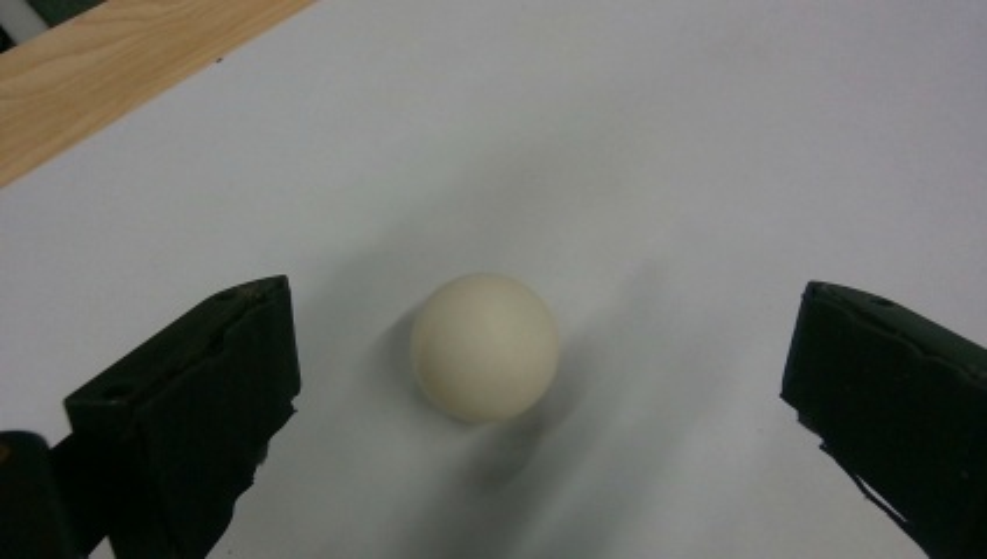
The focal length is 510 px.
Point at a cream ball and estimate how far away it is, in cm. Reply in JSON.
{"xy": [485, 345], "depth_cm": 12.4}
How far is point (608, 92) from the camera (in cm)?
20.7
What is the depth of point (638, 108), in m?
0.204
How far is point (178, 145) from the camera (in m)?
0.190
